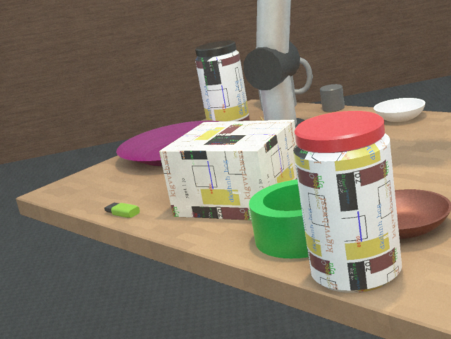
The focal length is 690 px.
The distance separating the box at (227, 167) and the jar at (348, 200) is roughly 24.7 centimetres.
The cylinder at (332, 97) sits 122.0 centimetres from the camera.
The plug at (122, 210) is at a depth of 91.7 centimetres.
